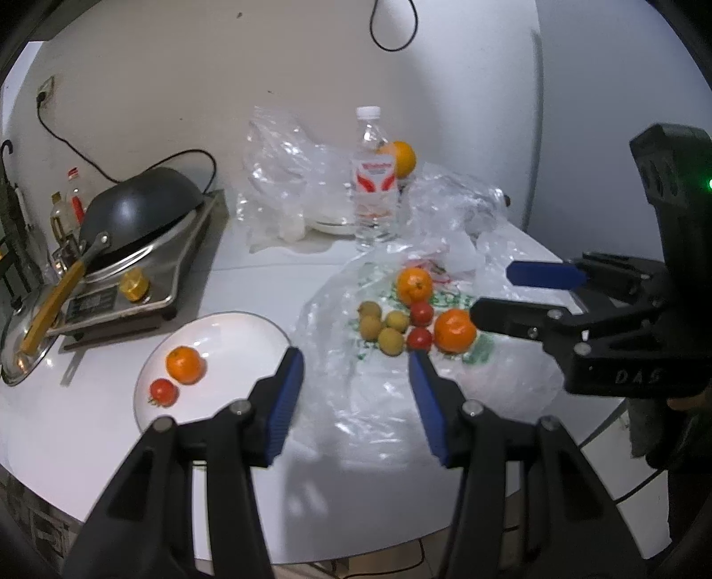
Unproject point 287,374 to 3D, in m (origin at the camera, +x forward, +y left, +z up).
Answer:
(0.097, 0.025, -0.033)

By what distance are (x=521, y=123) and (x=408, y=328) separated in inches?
32.94

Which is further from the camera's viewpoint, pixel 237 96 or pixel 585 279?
pixel 237 96

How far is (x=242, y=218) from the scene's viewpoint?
0.410 m

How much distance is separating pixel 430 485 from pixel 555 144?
0.704 m

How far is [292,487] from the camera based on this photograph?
16.3 cm

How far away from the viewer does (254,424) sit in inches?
2.80

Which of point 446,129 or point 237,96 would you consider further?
point 446,129

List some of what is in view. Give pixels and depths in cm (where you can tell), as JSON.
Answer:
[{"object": "pot lid", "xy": [22, 352]}, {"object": "flat clear plastic bag", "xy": [383, 401]}, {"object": "water bottle", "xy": [375, 178]}, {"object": "black wok", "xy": [134, 214], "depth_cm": 33.2}, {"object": "white plate", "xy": [240, 348], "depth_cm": 27.0}]

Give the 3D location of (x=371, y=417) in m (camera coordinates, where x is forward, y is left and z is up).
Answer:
(0.211, -0.015, -0.109)

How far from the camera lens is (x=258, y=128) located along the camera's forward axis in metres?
0.320

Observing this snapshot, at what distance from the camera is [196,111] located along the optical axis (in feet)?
1.535

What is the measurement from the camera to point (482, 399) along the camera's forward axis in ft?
0.696

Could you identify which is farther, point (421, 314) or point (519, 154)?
point (519, 154)

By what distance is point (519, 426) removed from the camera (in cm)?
6.7

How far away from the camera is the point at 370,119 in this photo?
30.6 cm

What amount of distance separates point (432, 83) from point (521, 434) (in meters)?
0.775

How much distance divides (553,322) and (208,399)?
0.274 meters
